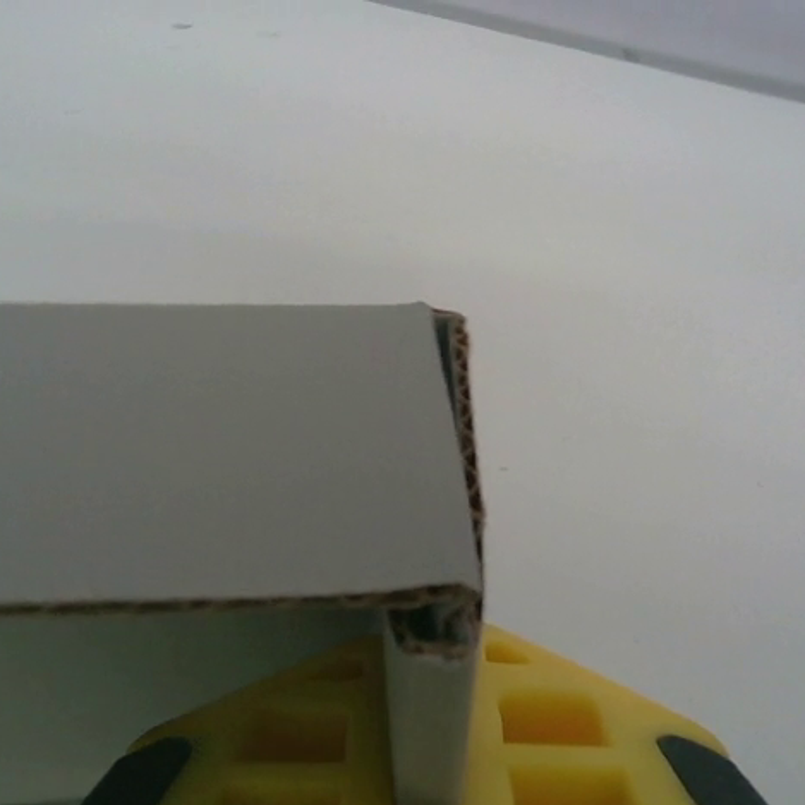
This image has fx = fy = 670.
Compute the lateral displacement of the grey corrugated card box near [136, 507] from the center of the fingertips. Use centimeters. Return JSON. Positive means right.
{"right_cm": -2.4}
